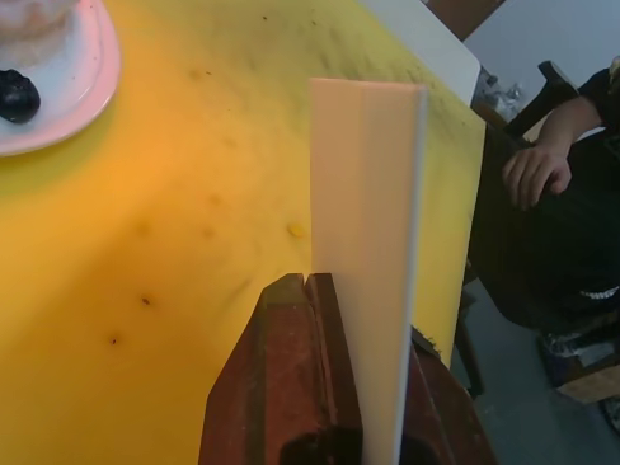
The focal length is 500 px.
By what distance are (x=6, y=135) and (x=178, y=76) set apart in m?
0.090

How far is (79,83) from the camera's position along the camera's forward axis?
0.150m

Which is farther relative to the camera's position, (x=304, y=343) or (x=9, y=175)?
(x=9, y=175)

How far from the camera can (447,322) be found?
0.751ft

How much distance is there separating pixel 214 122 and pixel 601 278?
3.141ft

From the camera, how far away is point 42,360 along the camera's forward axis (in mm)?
109

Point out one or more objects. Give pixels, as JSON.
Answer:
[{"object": "seated person", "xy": [582, 201]}]

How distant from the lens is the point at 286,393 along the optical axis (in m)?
0.062

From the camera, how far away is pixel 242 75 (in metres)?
0.231

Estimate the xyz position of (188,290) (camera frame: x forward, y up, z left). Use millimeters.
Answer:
(146, -17, 36)

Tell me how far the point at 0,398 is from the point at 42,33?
0.323 feet

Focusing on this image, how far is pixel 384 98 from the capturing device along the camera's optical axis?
0.058 metres

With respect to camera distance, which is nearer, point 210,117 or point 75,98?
point 75,98

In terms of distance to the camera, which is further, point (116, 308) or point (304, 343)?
point (116, 308)

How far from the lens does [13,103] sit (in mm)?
124

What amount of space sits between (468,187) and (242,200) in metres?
0.190

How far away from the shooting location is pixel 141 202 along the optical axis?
0.154 metres

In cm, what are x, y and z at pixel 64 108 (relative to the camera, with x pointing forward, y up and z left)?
(14.2, 3.6, 7.1)
